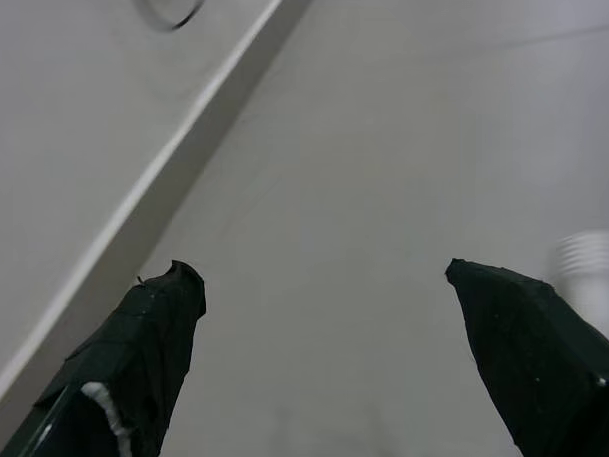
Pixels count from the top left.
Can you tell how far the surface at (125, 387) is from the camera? 6.3 cm.
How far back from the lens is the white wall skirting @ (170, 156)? 63.7 cm.
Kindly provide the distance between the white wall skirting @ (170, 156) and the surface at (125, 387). 61.8 cm.
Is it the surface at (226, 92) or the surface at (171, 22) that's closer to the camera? The surface at (171, 22).
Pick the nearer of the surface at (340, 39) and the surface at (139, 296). The surface at (139, 296).
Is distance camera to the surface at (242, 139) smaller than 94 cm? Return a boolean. True
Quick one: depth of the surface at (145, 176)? 60.6 cm.
